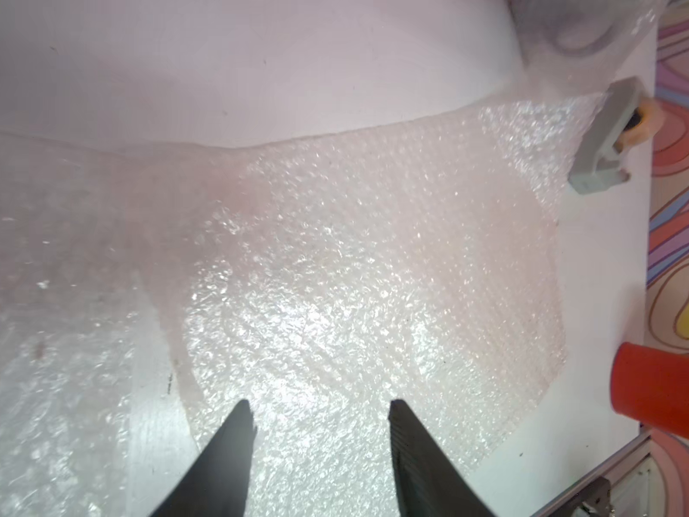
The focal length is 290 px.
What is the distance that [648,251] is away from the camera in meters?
0.566

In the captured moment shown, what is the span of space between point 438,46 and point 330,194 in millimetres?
157

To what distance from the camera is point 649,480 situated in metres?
0.581

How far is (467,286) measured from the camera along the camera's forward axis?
27.4cm

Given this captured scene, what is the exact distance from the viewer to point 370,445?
22.0 centimetres

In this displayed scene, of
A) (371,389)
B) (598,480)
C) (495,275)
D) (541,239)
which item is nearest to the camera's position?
(371,389)

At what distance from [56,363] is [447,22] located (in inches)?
13.27

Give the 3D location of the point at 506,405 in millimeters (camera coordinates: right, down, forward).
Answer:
(165, 142, 317)

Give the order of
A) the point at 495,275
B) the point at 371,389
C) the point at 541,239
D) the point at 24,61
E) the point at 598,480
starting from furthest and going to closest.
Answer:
the point at 598,480
the point at 541,239
the point at 495,275
the point at 371,389
the point at 24,61

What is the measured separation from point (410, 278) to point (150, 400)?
185mm

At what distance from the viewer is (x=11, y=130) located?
0.347ft

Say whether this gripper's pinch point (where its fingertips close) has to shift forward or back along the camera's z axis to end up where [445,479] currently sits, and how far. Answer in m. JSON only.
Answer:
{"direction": "back", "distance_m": 0.029}

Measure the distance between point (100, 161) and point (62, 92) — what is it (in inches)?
1.15

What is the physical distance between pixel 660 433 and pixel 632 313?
258 mm

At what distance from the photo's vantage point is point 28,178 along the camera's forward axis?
10.9 centimetres

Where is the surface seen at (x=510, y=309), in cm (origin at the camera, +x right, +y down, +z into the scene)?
(16.7, 4.9, 31.3)

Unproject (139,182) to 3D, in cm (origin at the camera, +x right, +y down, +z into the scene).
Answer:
(-10.0, -3.5, 13.1)

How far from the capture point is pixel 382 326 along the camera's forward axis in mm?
221

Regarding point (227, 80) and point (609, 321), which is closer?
point (227, 80)

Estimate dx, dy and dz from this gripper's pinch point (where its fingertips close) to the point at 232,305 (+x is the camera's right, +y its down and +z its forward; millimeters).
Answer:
(-55, -24, 64)

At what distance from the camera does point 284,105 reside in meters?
0.170

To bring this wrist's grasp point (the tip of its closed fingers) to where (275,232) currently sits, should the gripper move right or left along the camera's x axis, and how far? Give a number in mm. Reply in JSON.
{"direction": "left", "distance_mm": 33}

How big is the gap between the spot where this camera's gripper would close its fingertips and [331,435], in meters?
0.123

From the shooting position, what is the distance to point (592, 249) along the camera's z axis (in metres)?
0.417

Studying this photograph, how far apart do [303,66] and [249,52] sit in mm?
34

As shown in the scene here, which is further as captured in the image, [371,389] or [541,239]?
[541,239]

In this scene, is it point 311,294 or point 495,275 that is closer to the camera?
point 311,294
